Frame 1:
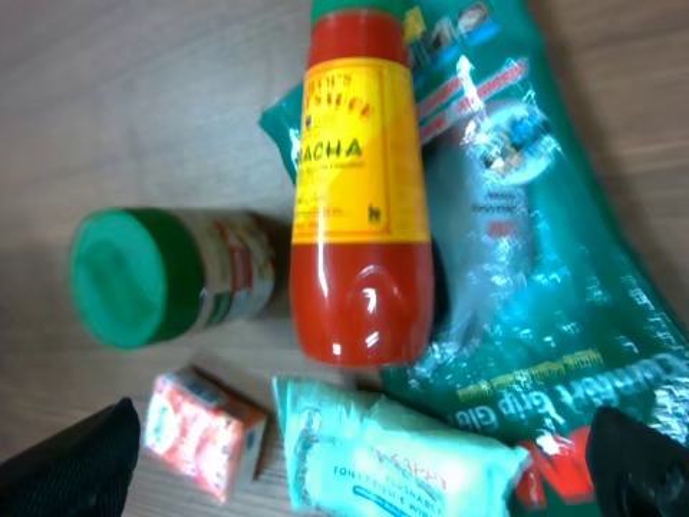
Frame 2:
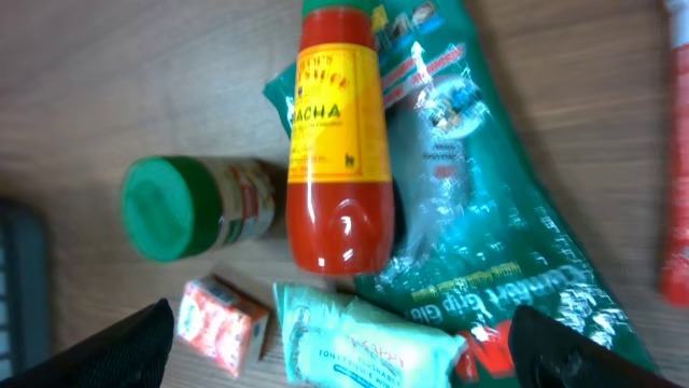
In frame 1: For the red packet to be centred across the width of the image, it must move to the right.
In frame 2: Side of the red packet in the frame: left.
